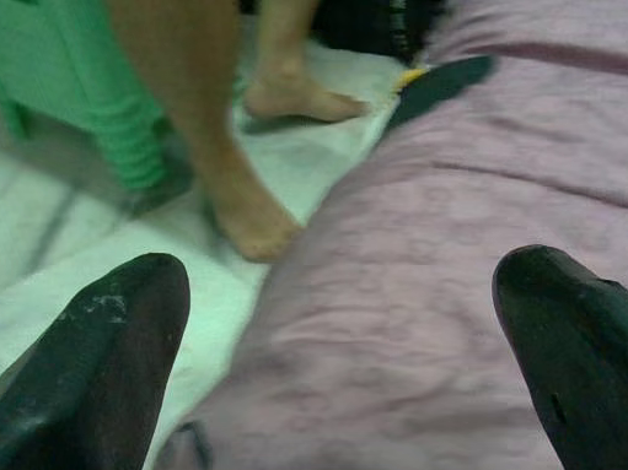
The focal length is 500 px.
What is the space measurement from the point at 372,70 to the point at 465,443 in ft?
3.186

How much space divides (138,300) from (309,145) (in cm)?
83.7

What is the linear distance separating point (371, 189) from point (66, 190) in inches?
29.11

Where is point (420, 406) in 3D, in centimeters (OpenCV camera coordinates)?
(3.5, 5.6, 16.3)

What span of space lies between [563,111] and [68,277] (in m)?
0.692

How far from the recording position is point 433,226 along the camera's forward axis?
0.223 metres

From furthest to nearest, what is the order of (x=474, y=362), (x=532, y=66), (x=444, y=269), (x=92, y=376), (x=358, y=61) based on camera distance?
(x=358, y=61) > (x=532, y=66) > (x=444, y=269) > (x=474, y=362) > (x=92, y=376)

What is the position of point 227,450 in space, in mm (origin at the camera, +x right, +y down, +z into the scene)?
(-31, 78, 179)

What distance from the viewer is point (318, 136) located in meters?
0.908

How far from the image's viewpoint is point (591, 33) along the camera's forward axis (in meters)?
0.351

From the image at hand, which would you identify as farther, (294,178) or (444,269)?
(294,178)

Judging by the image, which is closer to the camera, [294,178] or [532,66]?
[532,66]

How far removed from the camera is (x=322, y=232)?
24.7cm

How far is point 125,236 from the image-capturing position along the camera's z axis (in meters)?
0.790

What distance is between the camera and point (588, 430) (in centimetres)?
7.2

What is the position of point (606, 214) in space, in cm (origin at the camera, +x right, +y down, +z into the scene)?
(13.0, -0.9, 22.4)

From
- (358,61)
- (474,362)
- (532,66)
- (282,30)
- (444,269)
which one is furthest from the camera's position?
(358,61)

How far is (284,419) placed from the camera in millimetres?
172

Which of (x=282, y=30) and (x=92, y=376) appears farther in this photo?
(x=282, y=30)

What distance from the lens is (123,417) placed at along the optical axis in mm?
69

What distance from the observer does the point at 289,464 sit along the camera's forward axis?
163 millimetres

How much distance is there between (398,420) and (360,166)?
0.548ft

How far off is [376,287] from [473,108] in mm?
154
